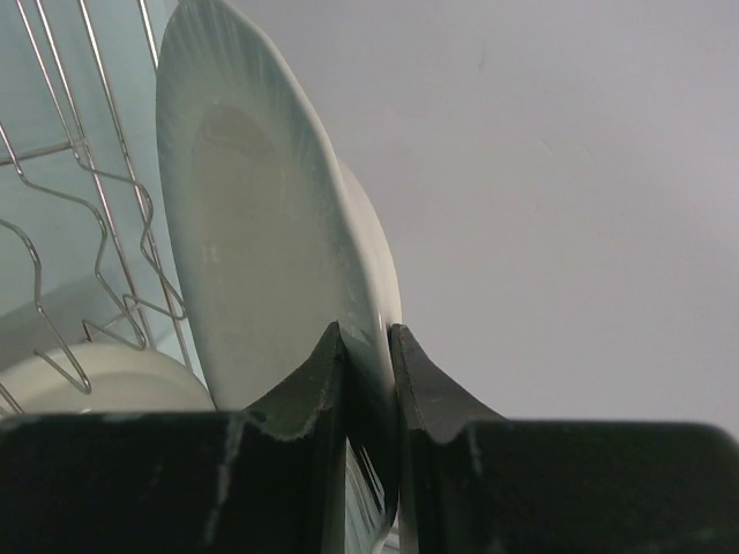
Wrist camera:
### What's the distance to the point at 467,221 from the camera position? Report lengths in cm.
Around 31.9 cm.

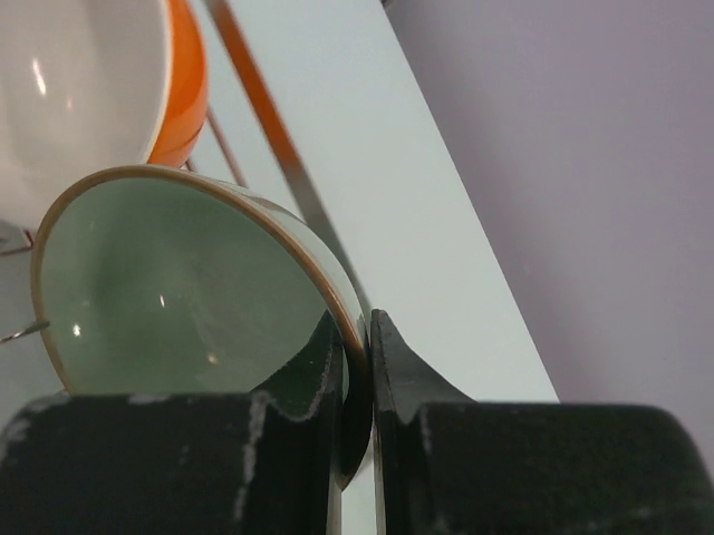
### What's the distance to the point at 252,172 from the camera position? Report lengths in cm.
Around 30.4 cm.

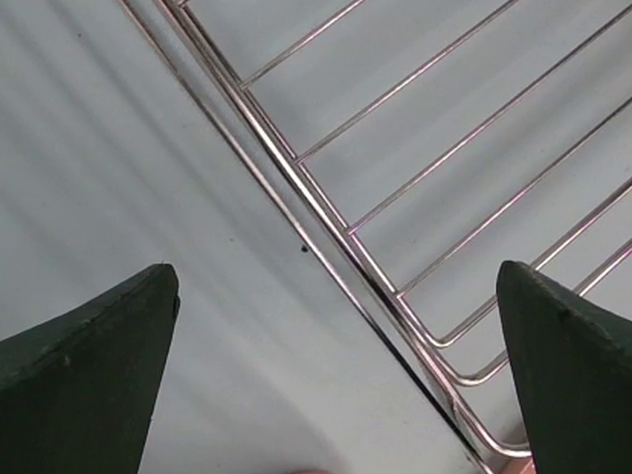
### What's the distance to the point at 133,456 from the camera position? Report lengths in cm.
Around 12.0 cm.

